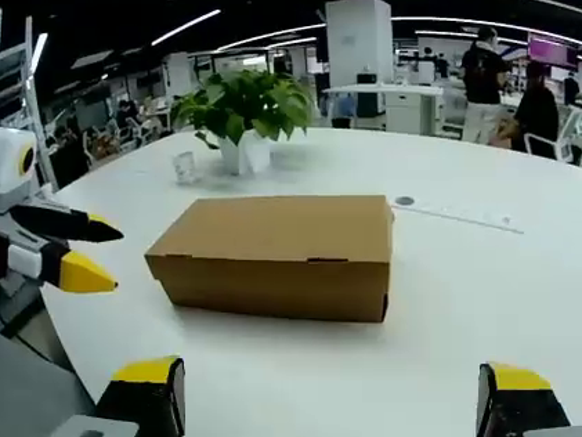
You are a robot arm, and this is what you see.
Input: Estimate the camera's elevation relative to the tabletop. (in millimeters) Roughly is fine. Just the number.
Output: 266
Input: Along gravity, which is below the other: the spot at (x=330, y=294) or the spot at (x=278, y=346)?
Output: spot at (x=278, y=346)
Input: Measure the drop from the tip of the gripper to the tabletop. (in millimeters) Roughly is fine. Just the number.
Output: 151
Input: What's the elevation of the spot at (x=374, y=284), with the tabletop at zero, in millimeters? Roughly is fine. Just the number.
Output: 63
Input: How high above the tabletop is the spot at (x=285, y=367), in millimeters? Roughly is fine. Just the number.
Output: 0
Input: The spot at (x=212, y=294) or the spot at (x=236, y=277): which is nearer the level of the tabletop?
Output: spot at (x=212, y=294)
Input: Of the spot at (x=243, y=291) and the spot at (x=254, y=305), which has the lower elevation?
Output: spot at (x=254, y=305)
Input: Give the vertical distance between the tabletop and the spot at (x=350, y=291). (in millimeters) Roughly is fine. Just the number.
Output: 52
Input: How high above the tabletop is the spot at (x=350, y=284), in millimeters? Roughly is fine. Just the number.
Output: 62
